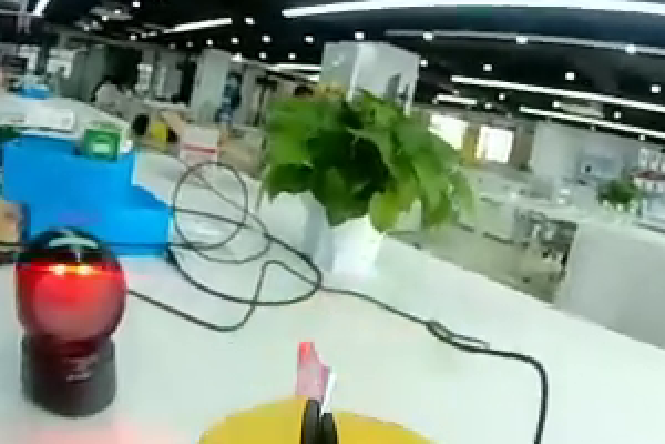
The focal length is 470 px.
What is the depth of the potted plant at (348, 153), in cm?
74.8
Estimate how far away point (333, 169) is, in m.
0.717
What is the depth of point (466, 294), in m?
0.812
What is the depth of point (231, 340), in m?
0.480
